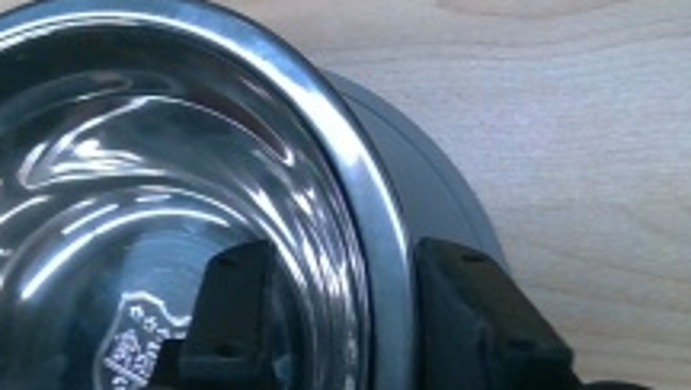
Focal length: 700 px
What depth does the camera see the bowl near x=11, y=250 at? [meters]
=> 0.157 meters
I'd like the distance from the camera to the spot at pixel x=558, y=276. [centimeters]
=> 14.9 centimeters
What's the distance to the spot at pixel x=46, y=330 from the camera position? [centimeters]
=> 15.8 centimeters
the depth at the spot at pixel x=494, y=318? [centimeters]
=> 7.7 centimeters
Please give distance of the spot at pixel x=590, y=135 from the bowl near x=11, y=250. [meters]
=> 0.134 meters
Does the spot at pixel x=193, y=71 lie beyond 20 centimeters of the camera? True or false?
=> False
